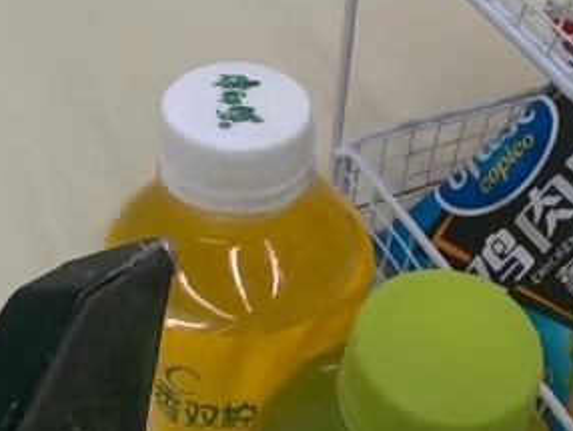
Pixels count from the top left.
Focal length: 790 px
1. What is the distance between the camera and the spot at x=215, y=147 (cm)? Return JSON.
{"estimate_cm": 14.4}
2. Compute the depth difference, the spot at x=9, y=111 minus the spot at x=285, y=283. Report lengths in cm. Return JSON.
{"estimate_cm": 20.5}
3. Is the spot at x=391, y=325 located more distant from the camera compared to the spot at x=99, y=333? Return JSON.
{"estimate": true}
4. Estimate how far from the lens the spot at x=433, y=135 is. Report lengths in cm. Return JSON.
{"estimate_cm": 34.0}
5. How much distance lies between the spot at x=433, y=135 and the spot at x=285, y=283, point to point (cm)? Return JSON.
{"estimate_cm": 19.6}
6. I want to know how far the spot at x=99, y=333 is from the spot at x=9, y=111. Report lengths in cm. Return JSON.
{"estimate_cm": 31.2}
7. Estimate the distance that separates the spot at x=215, y=147 and the spot at x=531, y=193. Report lengths in cm. Return JSON.
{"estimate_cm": 13.8}
